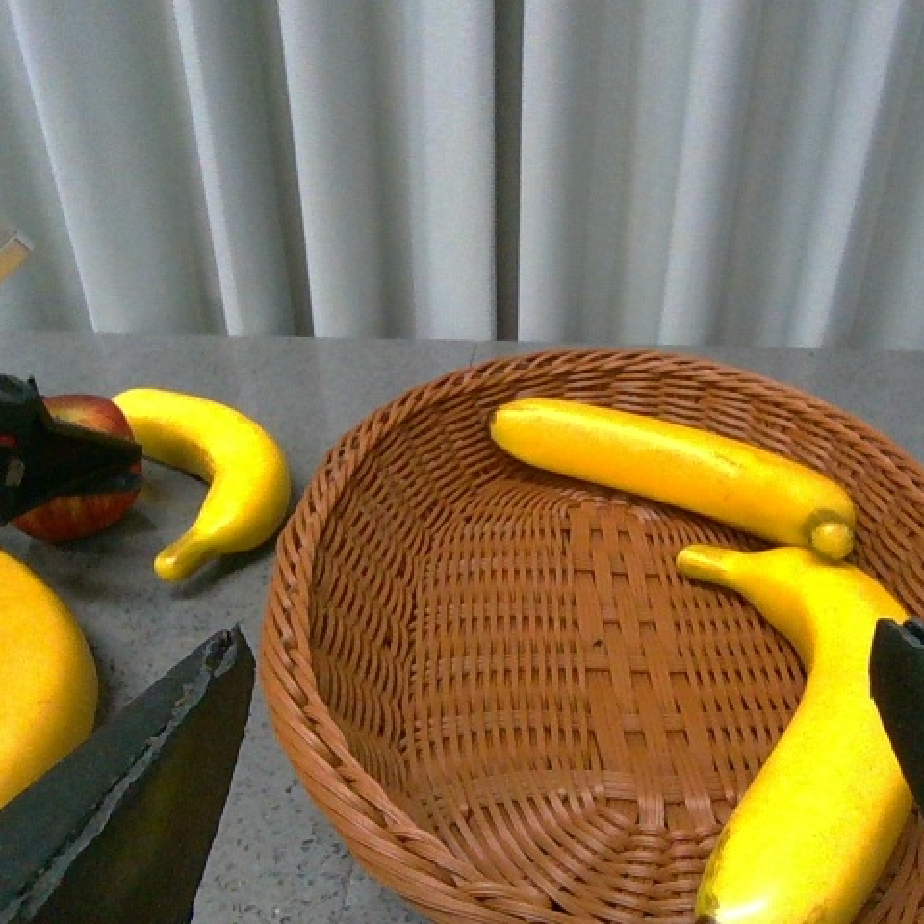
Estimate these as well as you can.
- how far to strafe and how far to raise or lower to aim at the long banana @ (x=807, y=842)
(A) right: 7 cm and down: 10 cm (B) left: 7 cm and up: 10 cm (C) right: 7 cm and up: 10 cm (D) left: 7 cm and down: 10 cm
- A
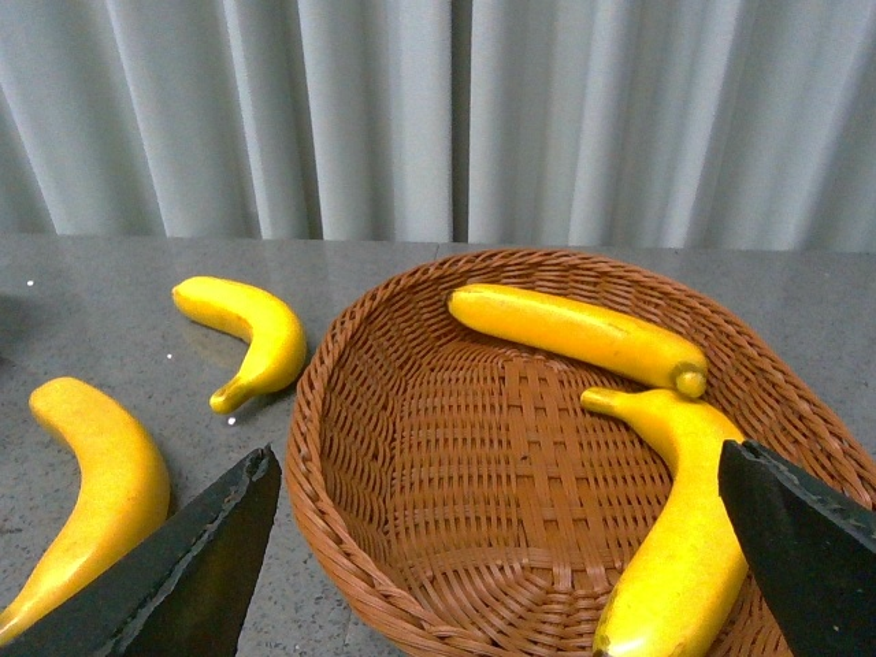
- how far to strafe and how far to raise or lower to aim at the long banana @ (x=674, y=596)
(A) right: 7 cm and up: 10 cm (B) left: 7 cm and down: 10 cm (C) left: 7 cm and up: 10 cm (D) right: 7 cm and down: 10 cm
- D
